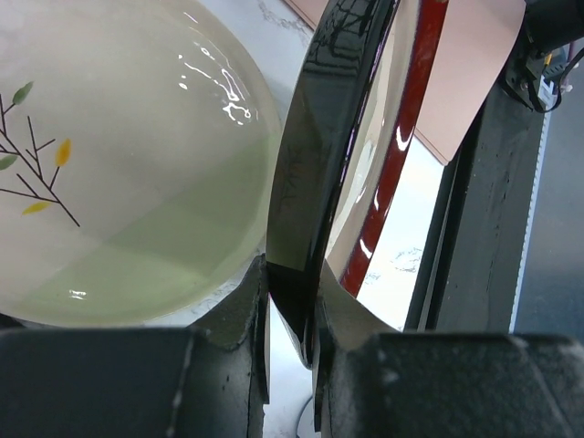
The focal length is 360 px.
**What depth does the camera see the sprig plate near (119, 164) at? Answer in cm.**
20.9

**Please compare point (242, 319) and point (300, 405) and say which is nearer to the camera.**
point (242, 319)

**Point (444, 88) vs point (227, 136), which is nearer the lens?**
point (227, 136)

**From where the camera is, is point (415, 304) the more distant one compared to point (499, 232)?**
no

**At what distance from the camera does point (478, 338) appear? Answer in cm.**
3.3

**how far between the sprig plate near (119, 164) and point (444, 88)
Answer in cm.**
31.4

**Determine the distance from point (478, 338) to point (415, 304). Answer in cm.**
32.3

